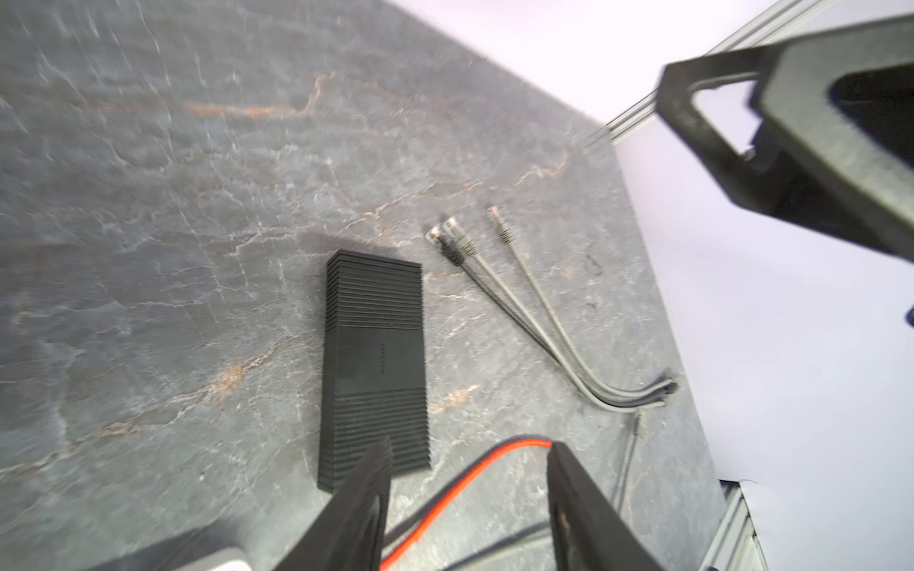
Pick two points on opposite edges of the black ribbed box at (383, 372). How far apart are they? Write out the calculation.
Real size ~ 6.8 cm
Edges: (323, 370), (424, 374)
Size in the image = sqrt((424 - 323)**2 + (374 - 370)**2) = 101 px
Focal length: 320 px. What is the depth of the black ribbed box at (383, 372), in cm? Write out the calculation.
Depth = focal length * real size / size in the image = 320 * 6.8 / 101 = 21.5 cm
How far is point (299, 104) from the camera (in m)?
0.260
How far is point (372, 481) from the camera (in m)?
0.077
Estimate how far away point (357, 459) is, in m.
0.191
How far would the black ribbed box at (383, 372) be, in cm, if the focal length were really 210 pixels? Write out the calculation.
Depth = focal length * real size / size in the image = 210 * 6.8 / 101 = 14.1 cm
